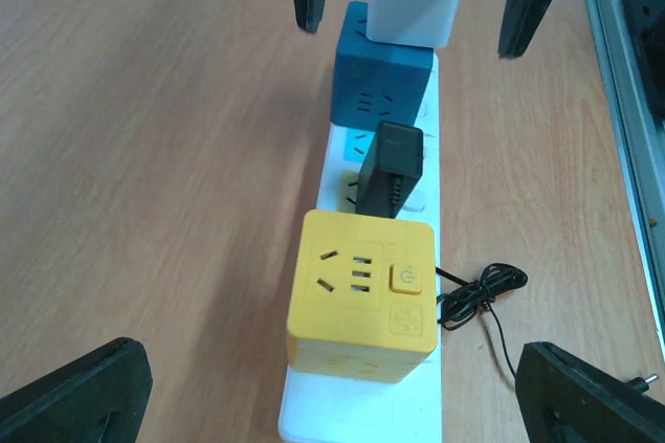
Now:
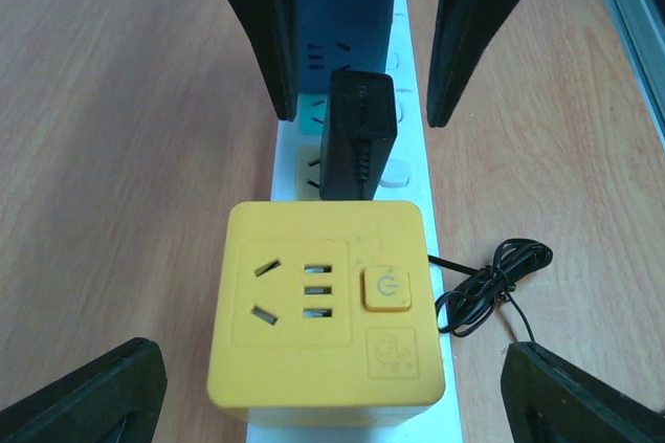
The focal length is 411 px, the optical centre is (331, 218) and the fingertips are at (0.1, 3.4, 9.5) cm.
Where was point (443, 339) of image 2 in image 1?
[437, 326]
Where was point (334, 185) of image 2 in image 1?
[369, 204]
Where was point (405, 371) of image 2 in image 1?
[413, 331]
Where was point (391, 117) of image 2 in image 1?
[419, 161]
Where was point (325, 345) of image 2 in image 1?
[363, 308]
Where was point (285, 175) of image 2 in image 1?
[328, 190]
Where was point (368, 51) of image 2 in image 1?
[405, 103]
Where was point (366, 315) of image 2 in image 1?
[391, 294]
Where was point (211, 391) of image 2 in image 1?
[289, 327]
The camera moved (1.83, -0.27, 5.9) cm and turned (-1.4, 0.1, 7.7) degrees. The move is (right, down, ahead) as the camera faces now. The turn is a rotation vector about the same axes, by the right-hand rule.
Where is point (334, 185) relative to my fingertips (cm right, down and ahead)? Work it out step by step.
Same point in image 1: (369, 204)
Lens distortion: small
With the camera's turn undone = (369, 204) rotated by (1.4, -0.1, -7.7) degrees = (365, 189)
Parallax in x = 365 - 334 = 31 px
Pixels from centre = 365 - 331 = 34 px
Depth = (focal length × move right - pixels from centre × move ahead) / parallax = (411 × 1.83 - 34 × 5.9) / 31 = (752.13 - 200.6) / 31 = 551.53 / 31 = 17.8 cm
Right of the camera = (x - centre x) × depth / focal length = (334 - 331) × 17.8 / 411 = 0.1 cm
Down from the camera = (y - centre y) × depth / focal length = (185 - 218) × 17.8 / 411 = -1.4 cm
Offset = (right, down, depth) - fingertips = (0.1, -1.4, 17.8) - (0.1, 3.4, 9.5) = (0.0, -4.8, 8.3) cm
Between the fingers? no
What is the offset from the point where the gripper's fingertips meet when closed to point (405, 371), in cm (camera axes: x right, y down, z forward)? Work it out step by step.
Same point in image 1: (413, 331)
Lens distortion: small
With the camera's turn undone = (413, 331) rotated by (1.4, -0.1, -7.7) degrees = (425, 308)
Parallax in y = 308 - 371 = -63 px
Pixels from centre = 308 - 218 = 90 px
Depth = (focal length × move down - pixels from centre × move ahead) / parallax = (411 × (-0.27) - 90 × 5.9) / (-63) = (-110.97 - 531) / (-63) = -641.97 / (-63) = 10.2 cm
Right of the camera = (x - centre x) × depth / focal length = (405 - 331) × 10.2 / 411 = 1.8 cm
Down from the camera = (y - centre y) × depth / focal length = (371 - 218) × 10.2 / 411 = 3.8 cm
Offset = (right, down, depth) - fingertips = (1.8, 3.8, 10.2) - (0.1, 3.4, 9.5) = (1.7, 0.4, 0.7) cm
Between the fingers? yes
